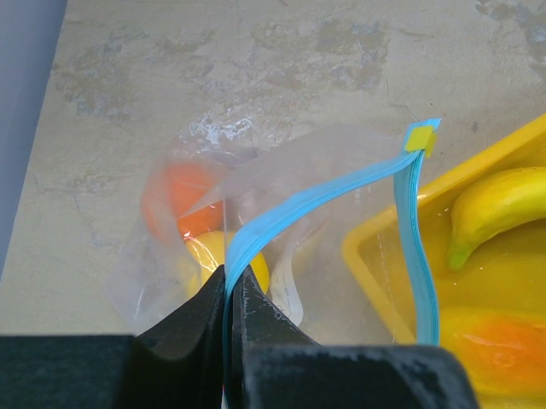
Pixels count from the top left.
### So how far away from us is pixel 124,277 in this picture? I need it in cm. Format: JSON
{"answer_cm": 36.5}

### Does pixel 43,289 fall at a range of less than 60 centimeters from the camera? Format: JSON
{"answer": true}

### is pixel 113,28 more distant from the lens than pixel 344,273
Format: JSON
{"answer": true}

